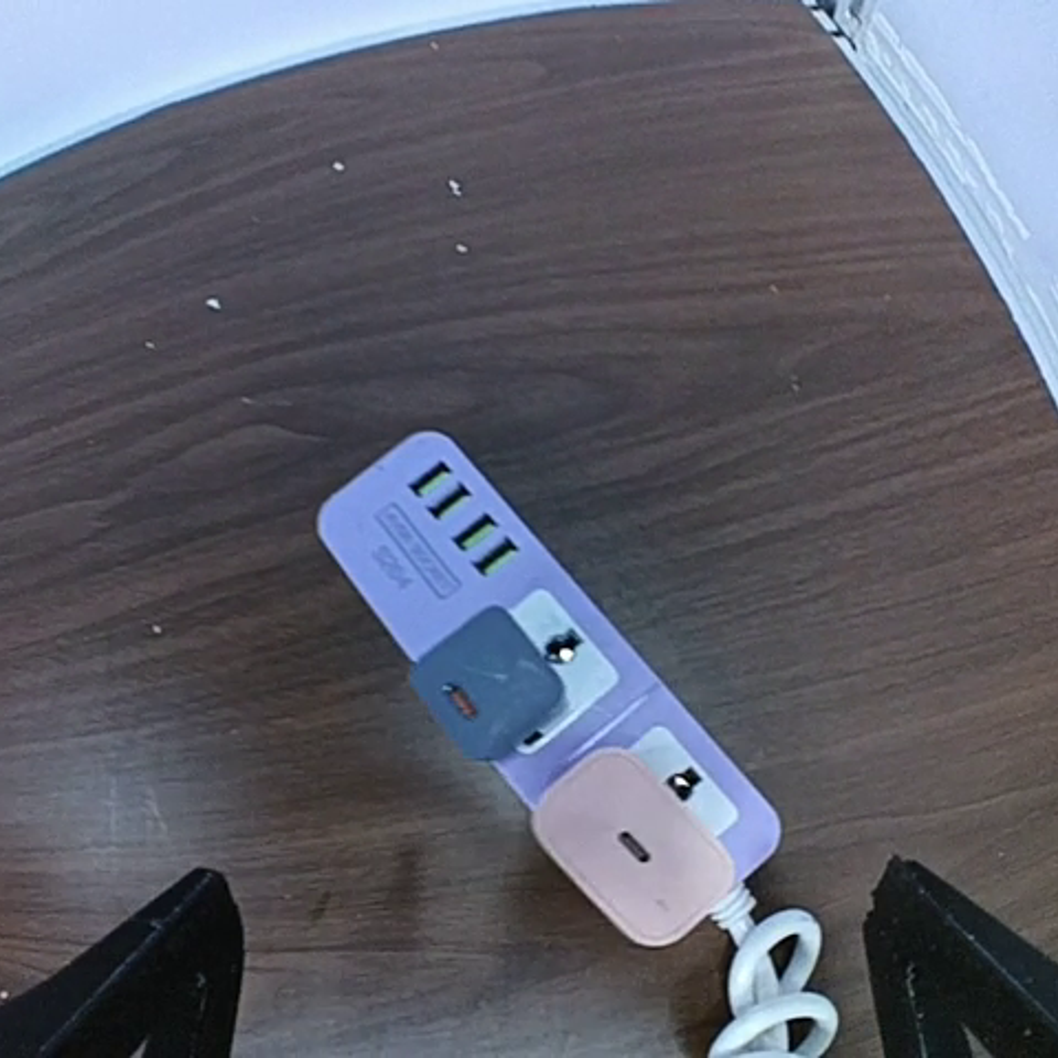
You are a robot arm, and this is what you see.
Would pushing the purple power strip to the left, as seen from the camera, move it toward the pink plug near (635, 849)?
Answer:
no
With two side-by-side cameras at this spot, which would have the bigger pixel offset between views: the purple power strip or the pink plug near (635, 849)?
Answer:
the pink plug
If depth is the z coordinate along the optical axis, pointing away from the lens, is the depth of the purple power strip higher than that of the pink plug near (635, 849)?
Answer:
yes
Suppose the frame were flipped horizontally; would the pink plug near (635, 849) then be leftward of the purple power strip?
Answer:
yes
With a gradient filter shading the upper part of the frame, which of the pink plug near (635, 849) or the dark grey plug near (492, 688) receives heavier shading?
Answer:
the dark grey plug
